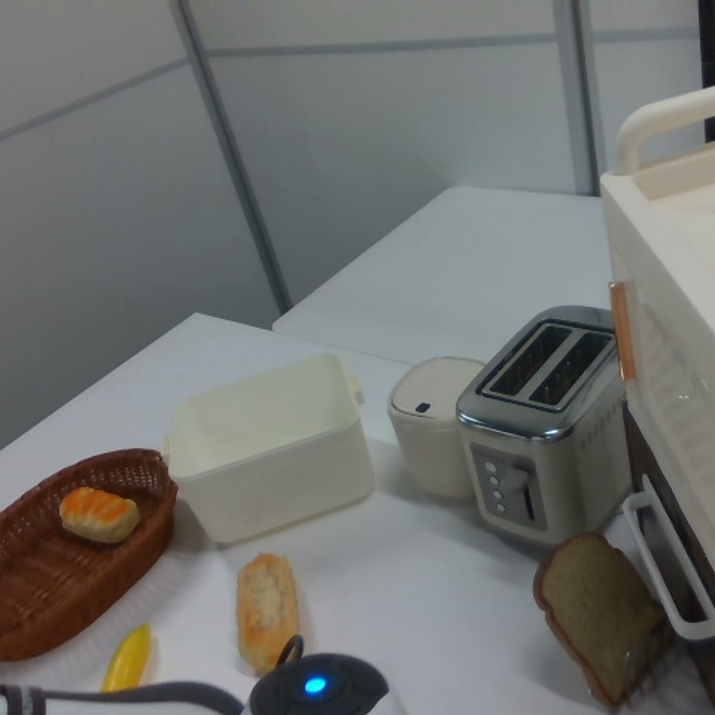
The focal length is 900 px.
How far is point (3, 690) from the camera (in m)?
0.51
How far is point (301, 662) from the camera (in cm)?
49.6
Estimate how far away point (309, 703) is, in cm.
46.0
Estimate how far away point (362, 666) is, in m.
0.49
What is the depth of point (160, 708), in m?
0.54
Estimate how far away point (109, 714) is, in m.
0.53
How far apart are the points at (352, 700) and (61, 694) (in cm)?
18.8
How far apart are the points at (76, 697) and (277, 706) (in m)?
0.15
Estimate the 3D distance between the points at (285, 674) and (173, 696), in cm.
10.3
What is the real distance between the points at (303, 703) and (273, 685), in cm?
2.4
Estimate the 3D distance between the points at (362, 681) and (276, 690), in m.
0.04
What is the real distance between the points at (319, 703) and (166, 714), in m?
0.12
